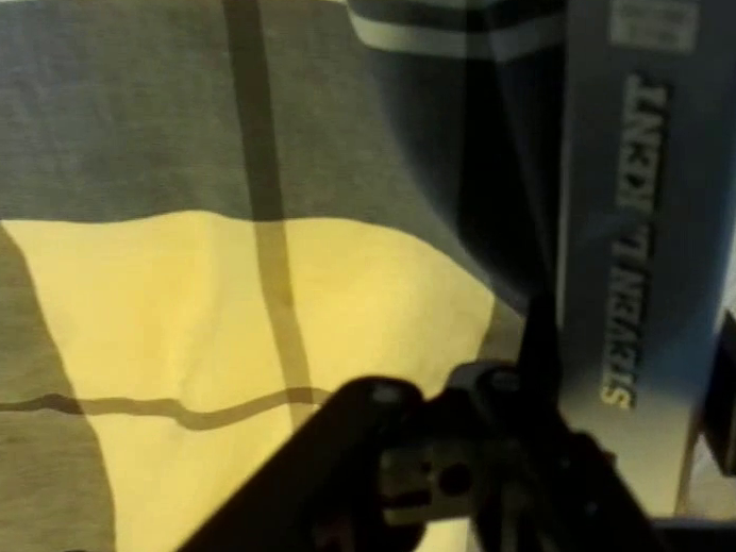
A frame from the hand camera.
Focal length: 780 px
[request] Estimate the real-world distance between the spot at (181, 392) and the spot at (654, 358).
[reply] About 186mm.
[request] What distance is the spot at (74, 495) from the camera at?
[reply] About 309mm.
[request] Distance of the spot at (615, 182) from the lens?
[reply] About 111mm.
